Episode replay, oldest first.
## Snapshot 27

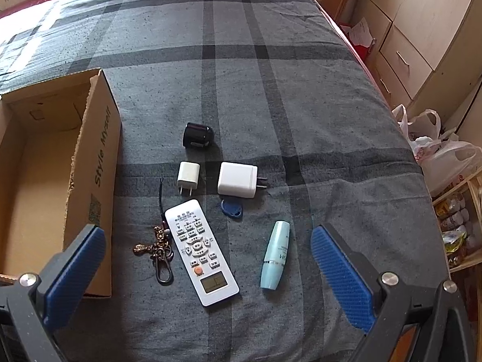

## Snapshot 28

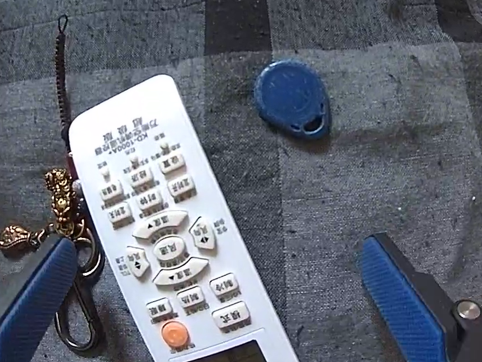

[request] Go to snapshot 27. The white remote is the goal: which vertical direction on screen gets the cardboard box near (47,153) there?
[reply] Down
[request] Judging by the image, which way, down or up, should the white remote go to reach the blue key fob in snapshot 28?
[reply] Up
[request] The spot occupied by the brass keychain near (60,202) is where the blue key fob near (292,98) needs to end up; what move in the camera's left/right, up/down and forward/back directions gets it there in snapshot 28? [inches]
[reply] Left: 3.6 inches; down: 1.6 inches; back: 0.0 inches
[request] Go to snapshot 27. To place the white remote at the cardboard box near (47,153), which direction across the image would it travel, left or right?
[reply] Left
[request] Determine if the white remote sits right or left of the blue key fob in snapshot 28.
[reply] Left
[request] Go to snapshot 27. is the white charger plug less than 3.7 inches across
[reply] Yes
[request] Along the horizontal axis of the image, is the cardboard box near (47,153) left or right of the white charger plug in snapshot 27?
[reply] Left
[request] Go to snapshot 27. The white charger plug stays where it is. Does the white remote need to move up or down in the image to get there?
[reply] Up
